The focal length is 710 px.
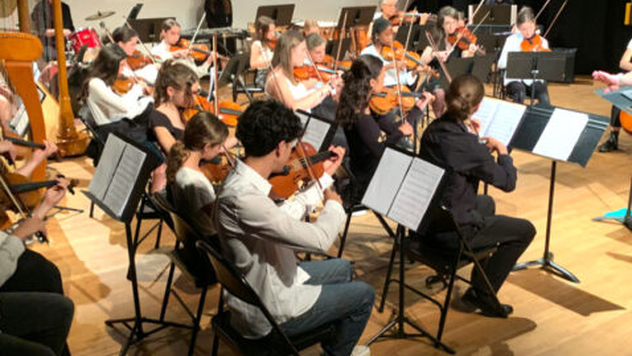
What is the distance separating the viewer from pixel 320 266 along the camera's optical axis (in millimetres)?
2995

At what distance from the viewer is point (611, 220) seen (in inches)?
185

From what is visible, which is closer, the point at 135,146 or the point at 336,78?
the point at 135,146

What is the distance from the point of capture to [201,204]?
3.14m

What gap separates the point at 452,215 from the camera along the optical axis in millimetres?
2999

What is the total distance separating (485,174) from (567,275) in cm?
105

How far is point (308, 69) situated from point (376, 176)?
2958 millimetres

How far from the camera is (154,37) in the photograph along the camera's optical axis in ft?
26.5

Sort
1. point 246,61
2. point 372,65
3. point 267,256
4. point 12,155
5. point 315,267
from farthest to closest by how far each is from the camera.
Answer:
1. point 246,61
2. point 372,65
3. point 12,155
4. point 315,267
5. point 267,256

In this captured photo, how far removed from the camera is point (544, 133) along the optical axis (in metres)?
3.73

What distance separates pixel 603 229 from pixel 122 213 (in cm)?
316

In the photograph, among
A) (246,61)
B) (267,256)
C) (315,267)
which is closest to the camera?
(267,256)

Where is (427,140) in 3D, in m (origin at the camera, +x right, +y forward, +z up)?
(0.53, 3.32, 0.18)

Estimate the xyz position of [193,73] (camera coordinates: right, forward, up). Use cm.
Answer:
(-70, 414, 60)

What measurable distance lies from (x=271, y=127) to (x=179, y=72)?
1.78 meters

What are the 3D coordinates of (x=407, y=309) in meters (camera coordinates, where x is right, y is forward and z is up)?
(0.47, 3.64, -0.67)

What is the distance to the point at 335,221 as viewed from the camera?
8.38ft

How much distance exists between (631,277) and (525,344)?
103 centimetres

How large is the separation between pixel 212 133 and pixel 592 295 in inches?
84.9

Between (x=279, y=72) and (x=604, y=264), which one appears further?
(x=279, y=72)

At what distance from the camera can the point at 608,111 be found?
309 inches

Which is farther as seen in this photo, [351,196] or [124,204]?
[351,196]

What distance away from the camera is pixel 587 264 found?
160 inches
